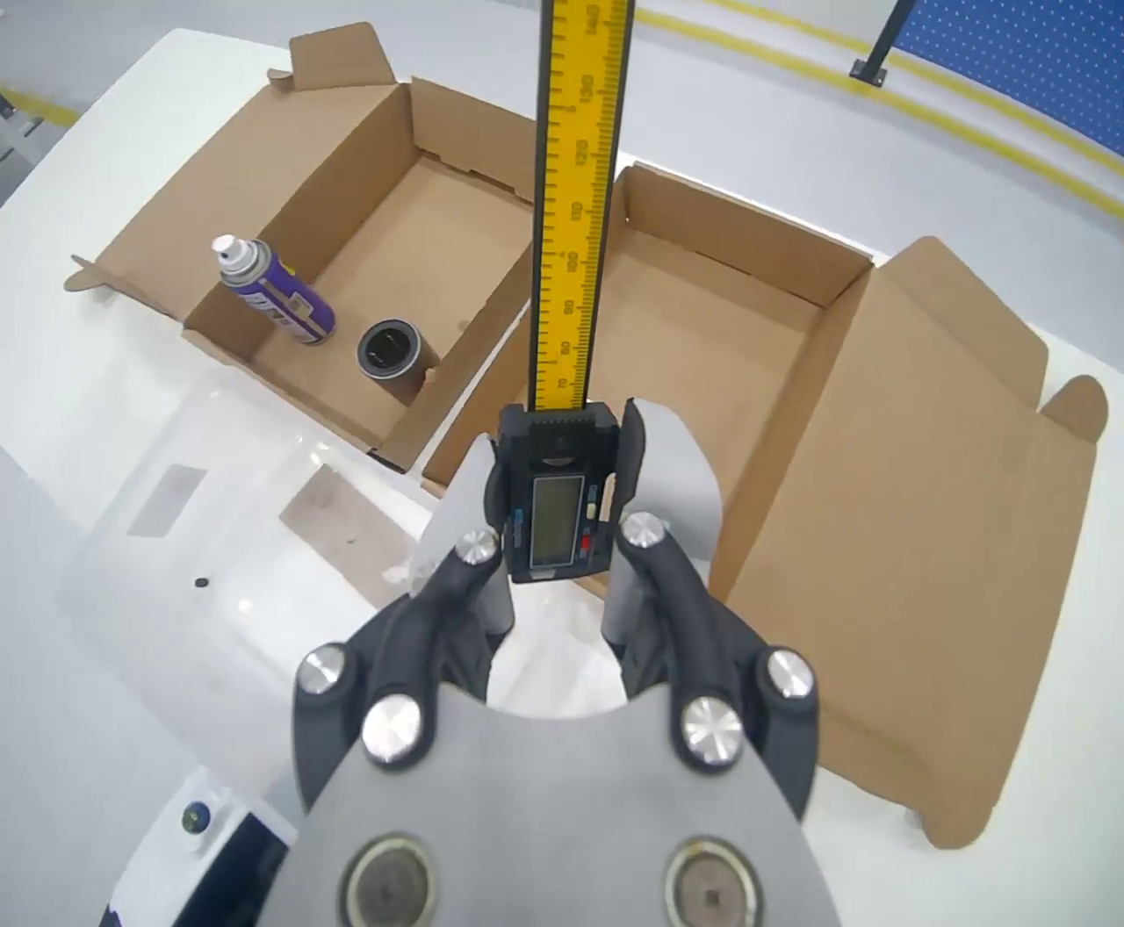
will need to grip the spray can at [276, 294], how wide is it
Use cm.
Close to 4.4 centimetres.
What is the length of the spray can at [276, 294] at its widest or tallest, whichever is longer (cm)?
close to 11.3 centimetres
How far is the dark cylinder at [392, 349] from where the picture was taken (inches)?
12.8 inches.
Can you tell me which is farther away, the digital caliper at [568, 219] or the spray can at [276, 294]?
That's the spray can.
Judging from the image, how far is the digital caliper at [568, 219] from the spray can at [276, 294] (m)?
I'd say 0.334 metres.
